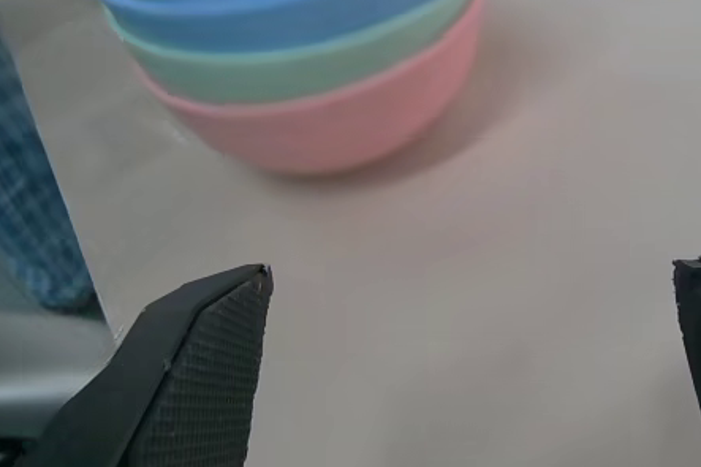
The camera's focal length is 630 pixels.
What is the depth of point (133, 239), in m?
0.260
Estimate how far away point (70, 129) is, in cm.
32.4
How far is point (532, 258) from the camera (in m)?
0.214
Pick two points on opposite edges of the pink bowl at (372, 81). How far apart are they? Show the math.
Physical size ≈ 11.0 cm
Endpoints: (201, 136), (477, 48)
Apparent size = sqrt((477 - 201)^2 + (136 - 48)^2) = 290 px
